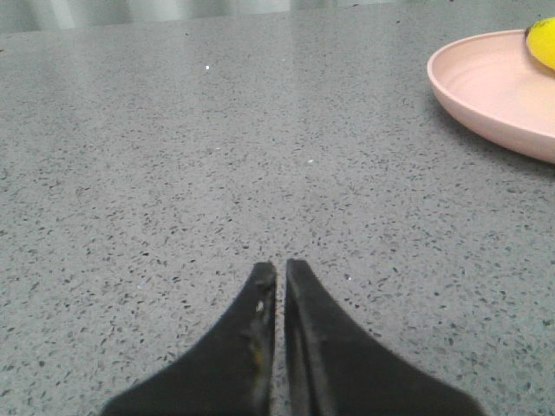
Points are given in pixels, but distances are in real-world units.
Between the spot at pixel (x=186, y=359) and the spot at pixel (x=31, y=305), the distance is 5.6 in.
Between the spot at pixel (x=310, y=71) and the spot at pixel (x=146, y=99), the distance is 5.8 in.
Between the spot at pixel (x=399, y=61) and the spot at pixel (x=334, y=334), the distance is 14.6 in.
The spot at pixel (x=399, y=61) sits 15.7 in from the camera.
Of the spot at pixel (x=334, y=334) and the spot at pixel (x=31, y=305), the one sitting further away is the spot at pixel (x=31, y=305).
